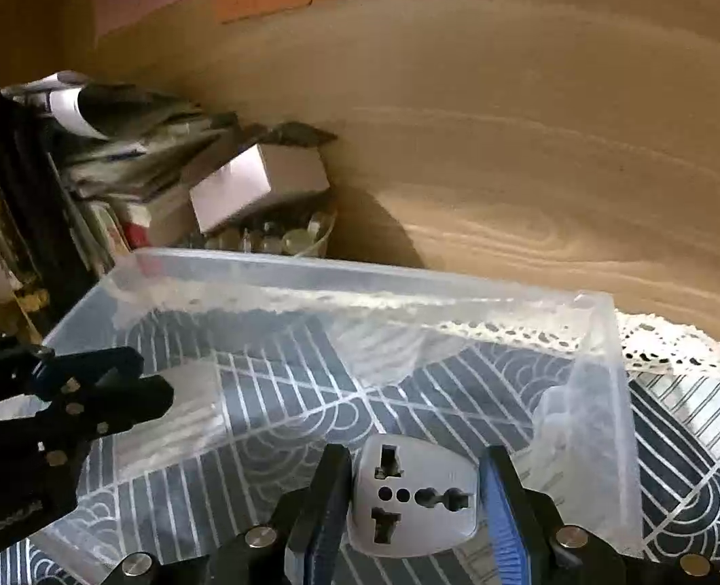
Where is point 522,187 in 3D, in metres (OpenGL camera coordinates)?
(0.101, 0.070, -0.247)

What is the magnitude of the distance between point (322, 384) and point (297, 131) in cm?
16.5

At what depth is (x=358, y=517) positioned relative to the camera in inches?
4.00

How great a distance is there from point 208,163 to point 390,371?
6.88 inches

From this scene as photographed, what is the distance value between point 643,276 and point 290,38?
29.2 cm

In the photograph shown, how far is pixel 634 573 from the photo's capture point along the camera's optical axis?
54 millimetres

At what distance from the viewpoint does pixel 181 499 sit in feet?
0.57

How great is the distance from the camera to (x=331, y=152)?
297 millimetres

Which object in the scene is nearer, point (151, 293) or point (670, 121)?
point (670, 121)

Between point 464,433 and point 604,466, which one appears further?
point 464,433

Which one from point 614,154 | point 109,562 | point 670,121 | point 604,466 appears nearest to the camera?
point 604,466

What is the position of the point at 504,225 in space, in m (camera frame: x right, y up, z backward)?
(0.095, 0.047, -0.268)

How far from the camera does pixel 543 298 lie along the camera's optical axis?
0.529 ft

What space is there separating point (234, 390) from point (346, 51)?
0.22 m

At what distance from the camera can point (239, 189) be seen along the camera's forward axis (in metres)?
0.26

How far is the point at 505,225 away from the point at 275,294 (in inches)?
6.10

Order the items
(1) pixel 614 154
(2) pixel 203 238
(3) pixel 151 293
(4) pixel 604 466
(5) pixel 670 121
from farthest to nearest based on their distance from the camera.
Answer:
(2) pixel 203 238 → (3) pixel 151 293 → (1) pixel 614 154 → (5) pixel 670 121 → (4) pixel 604 466

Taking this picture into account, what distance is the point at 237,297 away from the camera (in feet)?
0.84

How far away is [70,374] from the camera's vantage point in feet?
0.47

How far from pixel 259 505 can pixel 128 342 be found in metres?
0.14

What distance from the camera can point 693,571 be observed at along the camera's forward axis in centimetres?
4.7

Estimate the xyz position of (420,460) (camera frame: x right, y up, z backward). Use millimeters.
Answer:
(16, -46, -108)

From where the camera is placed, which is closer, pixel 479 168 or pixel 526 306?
pixel 526 306
